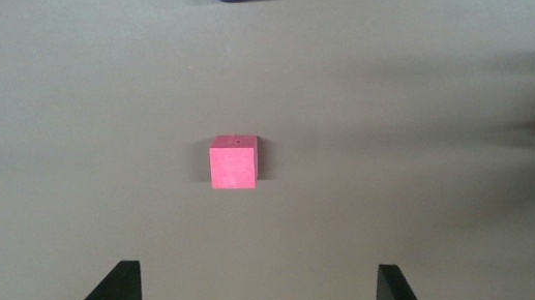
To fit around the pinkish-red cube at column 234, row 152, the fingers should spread 63mm.
